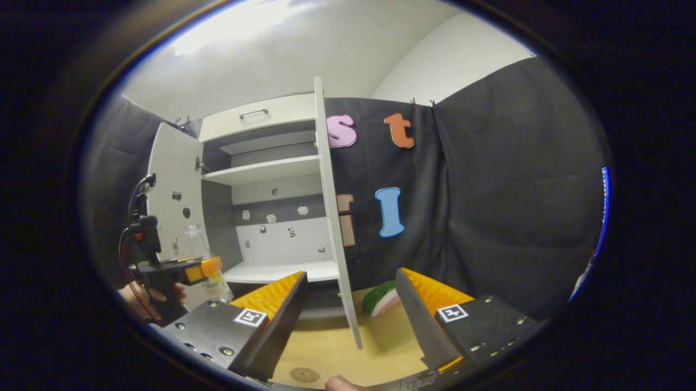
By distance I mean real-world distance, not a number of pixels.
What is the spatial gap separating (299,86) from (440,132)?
2.082 m

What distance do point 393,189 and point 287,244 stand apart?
0.666m

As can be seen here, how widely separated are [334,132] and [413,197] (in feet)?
2.104

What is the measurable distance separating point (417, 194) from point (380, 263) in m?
0.520

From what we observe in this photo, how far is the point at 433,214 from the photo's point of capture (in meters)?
1.009

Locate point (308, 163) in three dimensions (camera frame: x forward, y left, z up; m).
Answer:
(0.588, 0.144, 0.146)

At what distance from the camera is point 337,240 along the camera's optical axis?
28.9 centimetres

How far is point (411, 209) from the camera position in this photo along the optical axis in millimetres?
995

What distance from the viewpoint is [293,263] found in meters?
0.726

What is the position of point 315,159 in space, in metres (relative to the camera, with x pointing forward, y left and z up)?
(0.559, 0.111, 0.151)

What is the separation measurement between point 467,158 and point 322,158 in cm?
97.9

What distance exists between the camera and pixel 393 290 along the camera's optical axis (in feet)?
2.236

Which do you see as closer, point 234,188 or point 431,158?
point 234,188

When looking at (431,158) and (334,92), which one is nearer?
(431,158)

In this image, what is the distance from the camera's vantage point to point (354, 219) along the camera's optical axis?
92.7 cm

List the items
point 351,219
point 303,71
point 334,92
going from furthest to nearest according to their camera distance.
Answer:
point 334,92, point 303,71, point 351,219

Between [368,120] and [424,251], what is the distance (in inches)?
38.97

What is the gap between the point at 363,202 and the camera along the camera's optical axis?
3.080 feet

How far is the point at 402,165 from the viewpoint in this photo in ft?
3.270

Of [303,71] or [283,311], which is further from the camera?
[303,71]

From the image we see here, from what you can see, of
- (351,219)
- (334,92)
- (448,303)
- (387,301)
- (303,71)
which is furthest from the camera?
(334,92)

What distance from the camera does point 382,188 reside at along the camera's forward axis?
96.4cm

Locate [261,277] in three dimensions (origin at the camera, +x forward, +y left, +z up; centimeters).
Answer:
(52.6, 32.4, -32.9)
